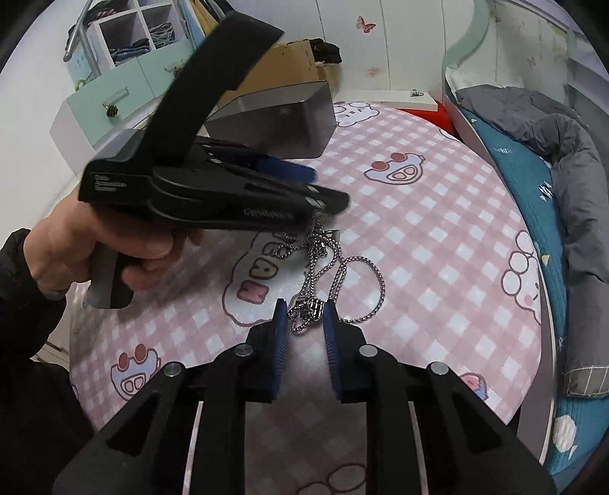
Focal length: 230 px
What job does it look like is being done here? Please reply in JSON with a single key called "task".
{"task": "handling a silver-coloured chain necklace with two grippers"}
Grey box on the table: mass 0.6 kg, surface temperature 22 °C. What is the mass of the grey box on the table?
0.6 kg
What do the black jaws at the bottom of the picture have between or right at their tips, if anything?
A bunched-up part of a silver-coloured chain is at their tips.
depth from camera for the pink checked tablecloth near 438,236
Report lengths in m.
0.150m.
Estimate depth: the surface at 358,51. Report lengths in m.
1.091m.
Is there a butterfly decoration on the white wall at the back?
Yes, there is.
